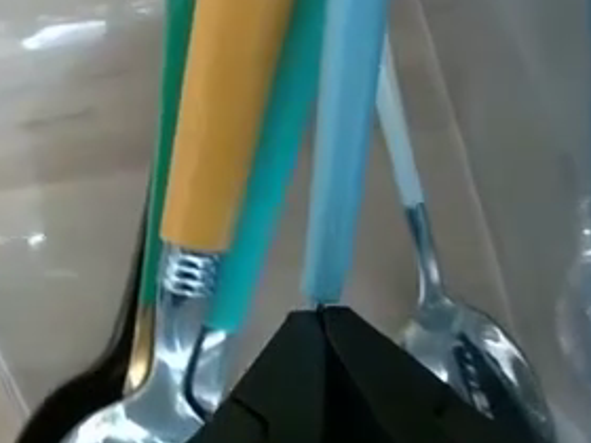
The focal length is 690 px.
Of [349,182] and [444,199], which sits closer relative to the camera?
[349,182]

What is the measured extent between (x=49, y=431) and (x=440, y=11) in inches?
4.82

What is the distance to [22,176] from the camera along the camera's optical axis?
152 millimetres

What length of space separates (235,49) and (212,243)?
0.04m

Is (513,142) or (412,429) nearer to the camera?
(412,429)

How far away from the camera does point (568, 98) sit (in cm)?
15.7

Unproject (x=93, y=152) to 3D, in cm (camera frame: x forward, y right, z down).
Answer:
(15.2, -4.6, -1.6)

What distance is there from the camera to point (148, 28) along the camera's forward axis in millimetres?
147

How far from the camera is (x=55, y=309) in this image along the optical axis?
0.16 meters

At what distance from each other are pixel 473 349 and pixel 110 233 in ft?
0.29

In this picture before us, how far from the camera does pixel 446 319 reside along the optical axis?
0.523ft

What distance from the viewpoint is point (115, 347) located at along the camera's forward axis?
15.1cm

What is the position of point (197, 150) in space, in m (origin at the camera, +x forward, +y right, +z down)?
(0.122, -0.018, -0.013)

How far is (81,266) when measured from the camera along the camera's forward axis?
0.16 meters

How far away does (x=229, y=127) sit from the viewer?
122mm

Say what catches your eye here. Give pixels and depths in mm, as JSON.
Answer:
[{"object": "orange-handled spoon", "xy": [231, 64], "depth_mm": 119}, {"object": "light blue spoon handle", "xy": [342, 83], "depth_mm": 118}]

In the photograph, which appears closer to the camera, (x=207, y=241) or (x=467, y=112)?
(x=207, y=241)

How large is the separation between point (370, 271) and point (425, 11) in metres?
0.06
